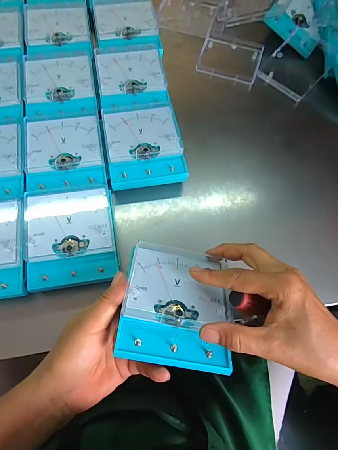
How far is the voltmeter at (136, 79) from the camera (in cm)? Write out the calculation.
Endpoints: (97, 80), (166, 80)
True size ≈ 10.6 cm
Size in the image = 166 − 97 = 69 px
Focal length ≈ 270 px
Distance = focal length × true size ÷ size in the image = 270 × 10.6 ÷ 69 = 41.5 cm
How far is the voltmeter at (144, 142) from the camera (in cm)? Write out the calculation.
Endpoints: (139, 107), (150, 186)
True size ≈ 10.9 cm
Size in the image = √((150 − 139)² + (186 − 107)²) = 80 px
Distance = focal length × true size ÷ size in the image = 270 × 10.9 ÷ 80 = 36.8 cm
